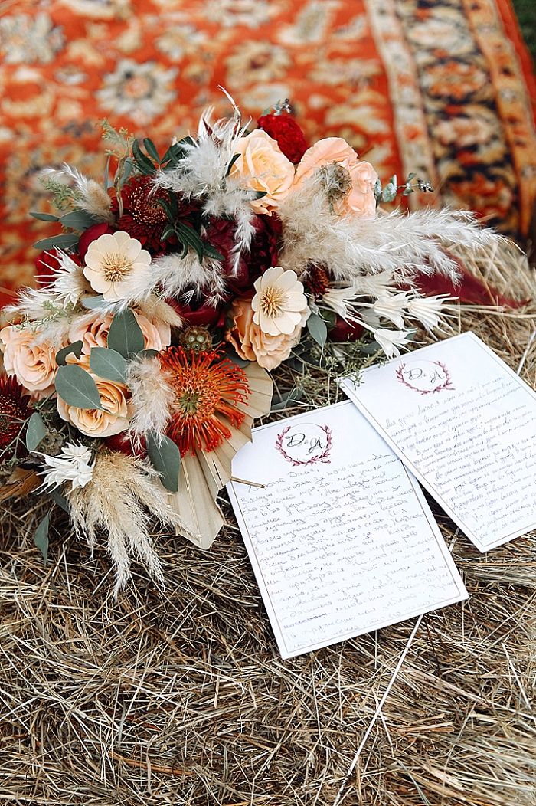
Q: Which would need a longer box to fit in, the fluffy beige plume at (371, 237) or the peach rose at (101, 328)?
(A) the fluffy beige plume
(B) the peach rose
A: A
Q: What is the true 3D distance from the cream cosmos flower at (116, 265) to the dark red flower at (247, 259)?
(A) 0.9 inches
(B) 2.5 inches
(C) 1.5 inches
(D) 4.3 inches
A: D
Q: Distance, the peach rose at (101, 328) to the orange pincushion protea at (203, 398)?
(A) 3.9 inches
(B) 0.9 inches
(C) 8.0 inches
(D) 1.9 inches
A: A
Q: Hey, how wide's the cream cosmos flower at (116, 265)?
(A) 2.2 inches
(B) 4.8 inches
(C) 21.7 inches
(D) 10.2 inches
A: A
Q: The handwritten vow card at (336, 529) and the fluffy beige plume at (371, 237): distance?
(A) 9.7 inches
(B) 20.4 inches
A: A
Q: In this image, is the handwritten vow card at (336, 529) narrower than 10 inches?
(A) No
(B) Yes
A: B
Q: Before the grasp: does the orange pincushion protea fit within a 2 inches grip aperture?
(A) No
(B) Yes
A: A
